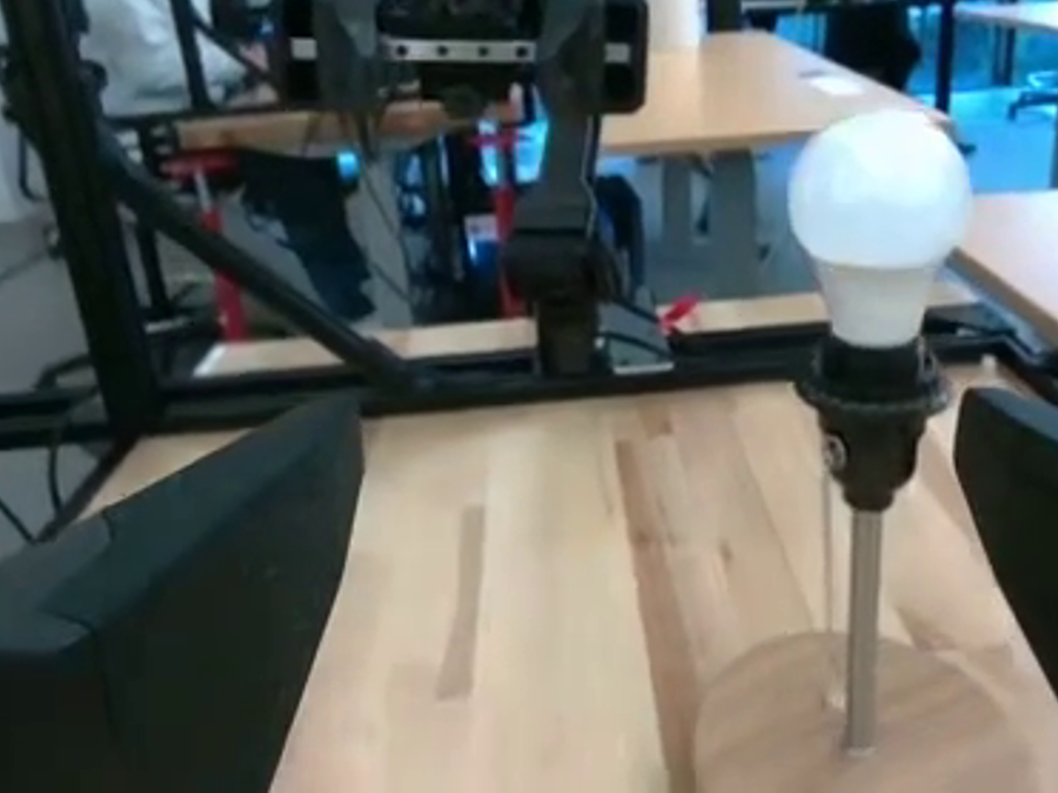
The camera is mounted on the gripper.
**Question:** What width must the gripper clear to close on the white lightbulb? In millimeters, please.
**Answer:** 53

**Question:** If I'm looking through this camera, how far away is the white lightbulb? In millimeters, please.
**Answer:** 290

